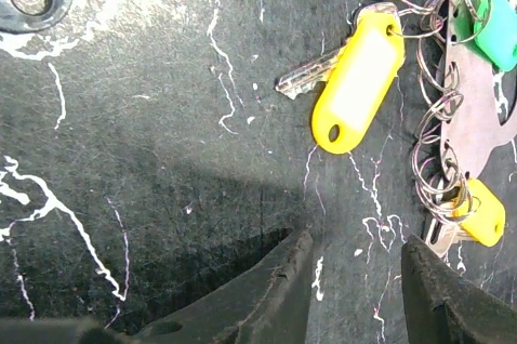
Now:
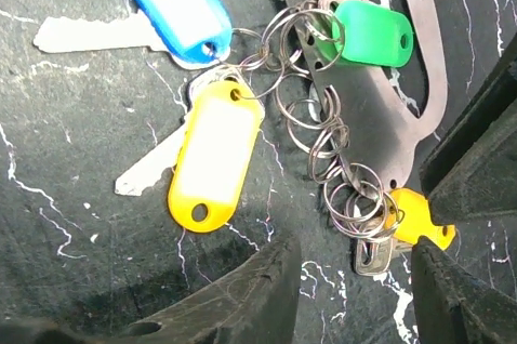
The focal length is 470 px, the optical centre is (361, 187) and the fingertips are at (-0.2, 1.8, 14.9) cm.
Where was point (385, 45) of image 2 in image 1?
[504, 45]
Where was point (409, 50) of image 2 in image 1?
[515, 59]
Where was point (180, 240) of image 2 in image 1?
[311, 152]
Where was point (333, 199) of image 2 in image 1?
[423, 169]
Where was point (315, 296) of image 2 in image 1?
[390, 250]
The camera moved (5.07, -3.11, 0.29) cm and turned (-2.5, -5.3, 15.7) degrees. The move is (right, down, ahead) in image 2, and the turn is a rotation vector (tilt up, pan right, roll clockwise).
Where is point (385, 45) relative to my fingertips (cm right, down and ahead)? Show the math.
In image 1: (504, 45)
Lens distortion: small
With the camera's turn undone = (504, 45) rotated by (2.5, 5.3, -15.7) degrees = (506, -23)
Shift in x = 506 − 385 = 121 px
Pixels from centre = 506 − 361 = 145 px
Depth = (focal length × move right − pixels from centre × move ahead) ÷ shift = (470 × 5.07 − 145 × 0.29) ÷ 121 = (2382.9 − 42.05) ÷ 121 = 2340.85 ÷ 121 = 19.3 cm
Right of the camera = (x − centre x) × depth ÷ focal length = (385 − 361) × 19.3 ÷ 470 = 1.0 cm
Down from the camera = (y − centre y) × depth ÷ focal length = (45 − 187) × 19.3 ÷ 470 = -5.8 cm
Offset = (right, down, depth) − fingertips = (1.0, -5.8, 19.3) − (-0.2, 1.8, 14.9) = (1.2, -7.6, 4.4) cm
Is that point where the fingertips would close? no
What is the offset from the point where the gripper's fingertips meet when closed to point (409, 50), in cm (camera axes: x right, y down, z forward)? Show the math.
In image 1: (515, 59)
Lens distortion: small
With the camera's turn undone = (515, 59) rotated by (2.5, 5.3, -15.7) degrees = (521, -13)
Shift in x = 521 − 409 = 112 px
Pixels from centre = 521 − 361 = 160 px
Depth = (focal length × move right − pixels from centre × move ahead) ÷ shift = (470 × 5.07 − 160 × 0.29) ÷ 112 = (2382.9 − 46.4) ÷ 112 = 2336.5 ÷ 112 = 20.9 cm
Right of the camera = (x − centre x) × depth ÷ focal length = (409 − 361) × 20.9 ÷ 470 = 2.1 cm
Down from the camera = (y − centre y) × depth ÷ focal length = (50 − 187) × 20.9 ÷ 470 = -6.1 cm
Offset = (right, down, depth) − fingertips = (2.1, -6.1, 20.9) − (-0.2, 1.8, 14.9) = (2.3, -7.9, 6.0) cm
Is that point where the fingertips would close? no
